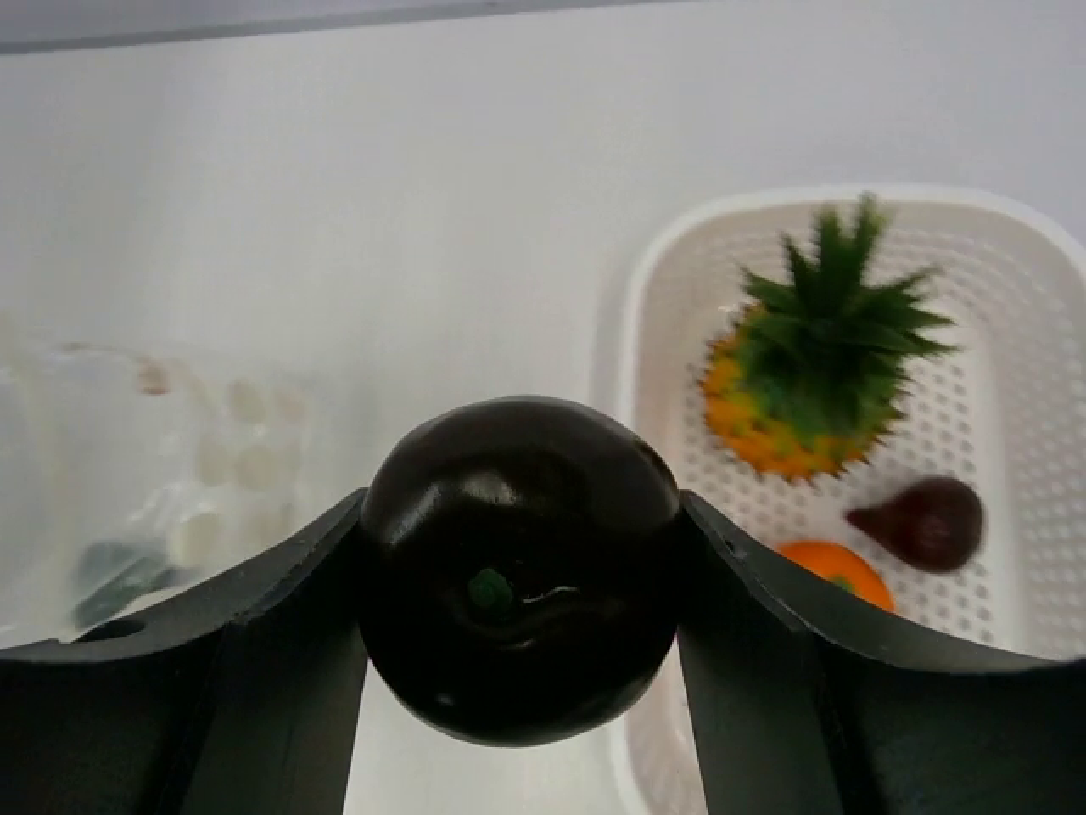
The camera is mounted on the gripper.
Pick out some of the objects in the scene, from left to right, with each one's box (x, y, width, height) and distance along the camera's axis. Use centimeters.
- white plastic basket: [619, 185, 467, 630]; 38.5 cm
- toy pineapple: [701, 195, 253, 286]; 28.4 cm
- dark red pear: [845, 477, 139, 97]; 33.9 cm

